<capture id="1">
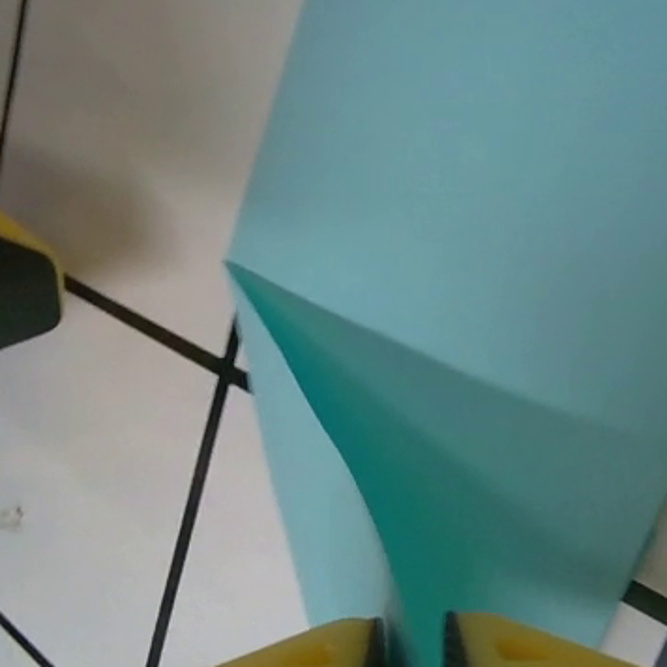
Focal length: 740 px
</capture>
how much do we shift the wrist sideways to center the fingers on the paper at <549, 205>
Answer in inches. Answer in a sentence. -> Lining my fingers up with the paper at <549, 205> takes a sideways move of 0.8 in to the right.
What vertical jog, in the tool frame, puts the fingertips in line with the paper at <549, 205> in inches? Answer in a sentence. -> The up/down move of the end effector in its own frame that lines it up with the paper at <549, 205> is 1.8 in up.
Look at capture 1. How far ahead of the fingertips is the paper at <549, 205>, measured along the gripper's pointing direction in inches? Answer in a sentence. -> Measured along the approach axis, the fingertips are short of the paper at <549, 205> by 1.9 in.
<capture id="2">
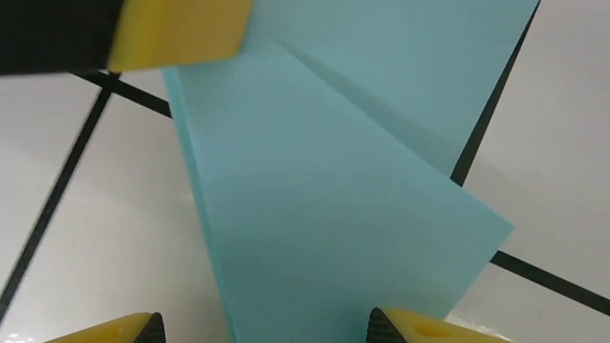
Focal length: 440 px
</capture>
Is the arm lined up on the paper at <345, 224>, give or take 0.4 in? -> no
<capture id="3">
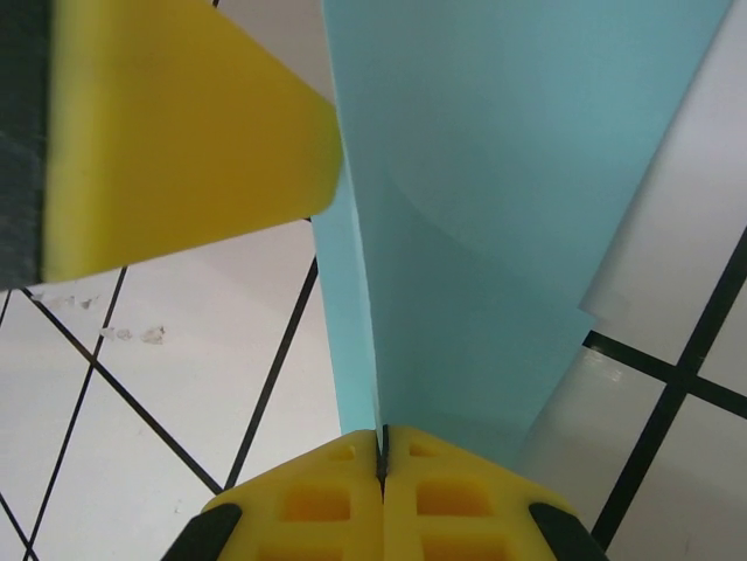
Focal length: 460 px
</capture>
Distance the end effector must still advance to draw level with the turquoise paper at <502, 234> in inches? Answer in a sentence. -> The fingertips would draw level with the turquoise paper at <502, 234> after a forward move of 1.5 in.
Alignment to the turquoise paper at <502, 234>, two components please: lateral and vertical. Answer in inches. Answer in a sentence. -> The sideways and vertical offset from the gripper's axis to the turquoise paper at <502, 234> is 1.2 in to the right and 1.3 in up.
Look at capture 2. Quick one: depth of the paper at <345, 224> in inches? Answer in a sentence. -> The paper at <345, 224> sits 4.5 in from the camera.
